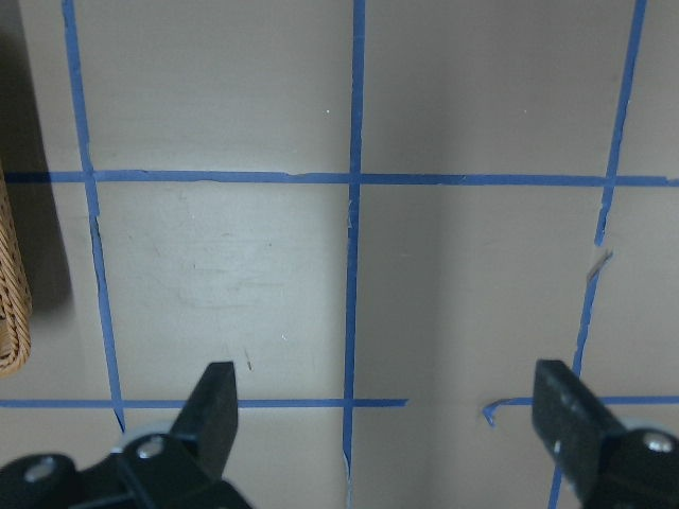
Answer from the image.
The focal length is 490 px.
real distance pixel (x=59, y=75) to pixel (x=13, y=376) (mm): 299
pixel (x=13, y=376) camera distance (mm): 493
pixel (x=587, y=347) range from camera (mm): 503
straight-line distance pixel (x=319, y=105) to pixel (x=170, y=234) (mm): 182
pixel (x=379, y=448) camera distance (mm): 529
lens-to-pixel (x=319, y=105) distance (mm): 433
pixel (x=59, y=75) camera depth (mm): 418
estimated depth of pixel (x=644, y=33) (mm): 429
